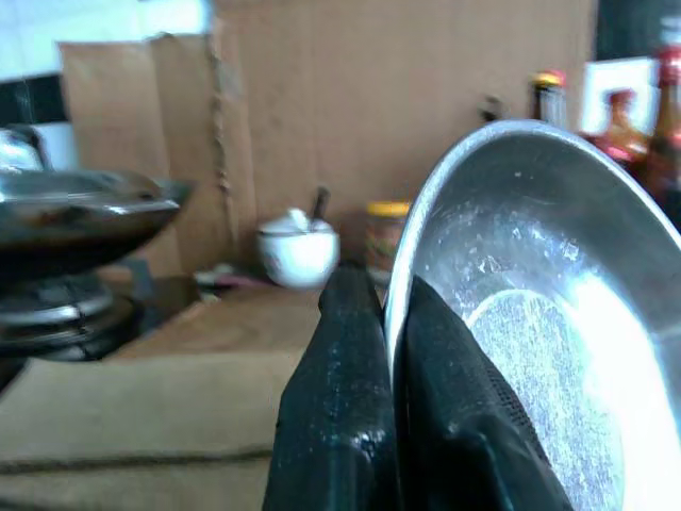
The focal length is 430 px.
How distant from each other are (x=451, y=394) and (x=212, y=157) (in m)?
0.751

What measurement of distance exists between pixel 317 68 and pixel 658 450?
645 millimetres

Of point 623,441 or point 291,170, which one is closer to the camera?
point 623,441

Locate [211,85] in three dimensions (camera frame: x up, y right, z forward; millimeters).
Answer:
(273, -213, 714)

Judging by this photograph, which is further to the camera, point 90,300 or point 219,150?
point 219,150

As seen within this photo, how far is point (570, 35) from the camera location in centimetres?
58.4

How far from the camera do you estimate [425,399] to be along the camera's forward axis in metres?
0.063

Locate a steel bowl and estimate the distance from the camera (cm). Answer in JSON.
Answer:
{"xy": [532, 320], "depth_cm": 15.4}

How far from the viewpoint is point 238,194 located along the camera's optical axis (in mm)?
746

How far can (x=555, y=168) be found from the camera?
0.148 metres

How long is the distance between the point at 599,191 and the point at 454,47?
21.32 inches

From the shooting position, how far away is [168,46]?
0.710m

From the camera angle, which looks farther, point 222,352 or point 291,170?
point 291,170

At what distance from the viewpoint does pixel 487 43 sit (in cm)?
61.0

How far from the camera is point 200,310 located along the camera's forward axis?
556mm

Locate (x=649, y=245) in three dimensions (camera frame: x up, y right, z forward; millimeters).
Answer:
(2, 119, 164)

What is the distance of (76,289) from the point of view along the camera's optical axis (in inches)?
20.15

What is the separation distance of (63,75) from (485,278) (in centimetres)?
86.6
